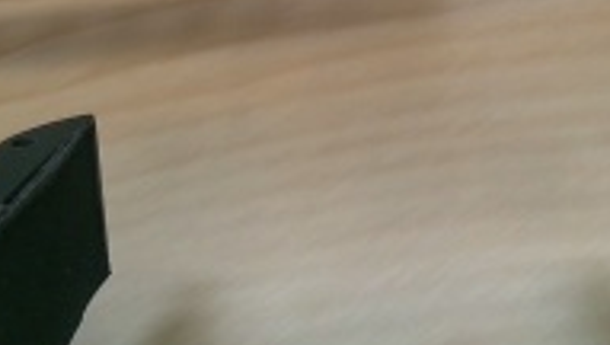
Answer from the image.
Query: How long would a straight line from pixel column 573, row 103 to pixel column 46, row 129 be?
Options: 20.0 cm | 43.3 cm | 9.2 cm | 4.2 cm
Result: 9.2 cm
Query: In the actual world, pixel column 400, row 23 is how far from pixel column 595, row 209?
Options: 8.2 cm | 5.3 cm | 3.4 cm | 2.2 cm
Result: 5.3 cm
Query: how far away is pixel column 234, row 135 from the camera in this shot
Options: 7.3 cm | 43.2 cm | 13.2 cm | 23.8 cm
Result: 13.2 cm
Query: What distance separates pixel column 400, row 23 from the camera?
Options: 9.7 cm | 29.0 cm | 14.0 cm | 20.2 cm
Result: 14.0 cm
